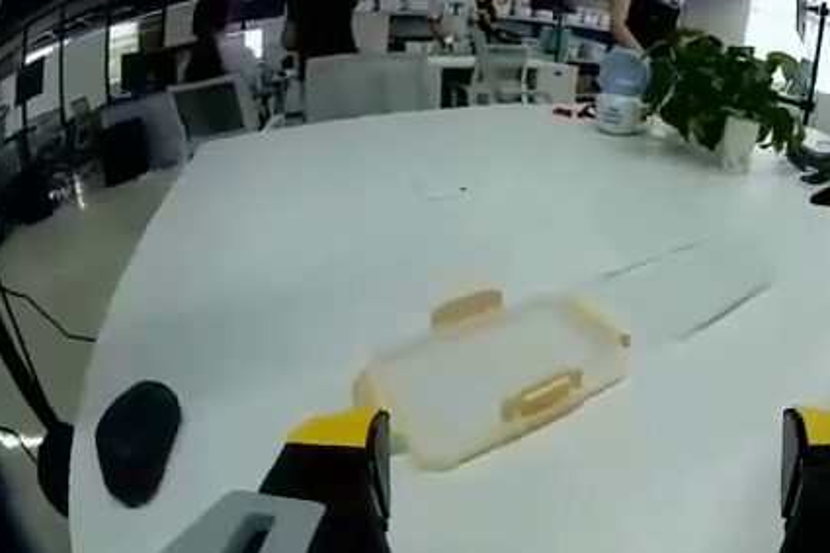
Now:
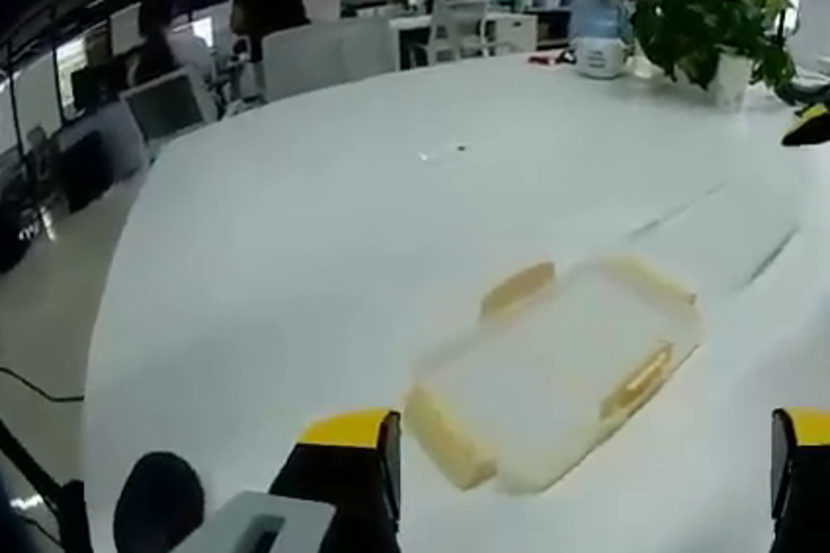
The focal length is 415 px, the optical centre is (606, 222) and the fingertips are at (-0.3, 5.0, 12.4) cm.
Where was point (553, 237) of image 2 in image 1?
[519, 273]
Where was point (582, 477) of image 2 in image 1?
[484, 467]
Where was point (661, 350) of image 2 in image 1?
[566, 373]
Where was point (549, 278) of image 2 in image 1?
[495, 305]
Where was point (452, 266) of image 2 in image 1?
[424, 286]
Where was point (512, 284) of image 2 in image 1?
[459, 303]
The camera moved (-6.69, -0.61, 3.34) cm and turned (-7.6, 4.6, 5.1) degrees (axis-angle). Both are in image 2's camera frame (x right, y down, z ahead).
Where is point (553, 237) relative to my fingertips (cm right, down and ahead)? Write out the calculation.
Same point in image 1: (519, 273)
Lens distortion: small
Without the rotation = (519, 273) rotated by (7.6, -4.6, -5.1) degrees = (487, 227)
Parallax in x = 487 - 553 = -66 px
Pixels from centre = 487 - 606 = -119 px
Depth = (focal length · move right - pixels from centre · move ahead) / parallax = (415 · (-6.69) - (-119) · 3.34) / (-66) = (-2776.35 - (-397.46)) / (-66) = -2378.89 / (-66) = 36.0 cm
Right of the camera = (x - centre x) · depth / focal length = (553 - 606) · 36.0 / 415 = -4.6 cm
Down from the camera = (y - centre y) · depth / focal length = (237 - 222) · 36.0 / 415 = 1.3 cm
Offset = (right, down, depth) - fingertips = (-4.6, 1.3, 36.0) - (-0.3, 5.0, 12.4) = (-4.3, -3.7, 23.6) cm
Would closing now pinch that exact spot? no
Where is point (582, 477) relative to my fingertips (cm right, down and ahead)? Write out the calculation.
Same point in image 1: (484, 467)
Lens distortion: too large to triangulate
Depth ≈ 17.9 cm
Right of the camera ≈ -1.2 cm
Down from the camera ≈ 12.8 cm
Offset = (right, down, depth) - fingertips = (-1.2, 12.8, 17.9) - (-0.3, 5.0, 12.4) = (-0.9, 7.8, 5.5) cm
Would closing now pinch that exact spot? no
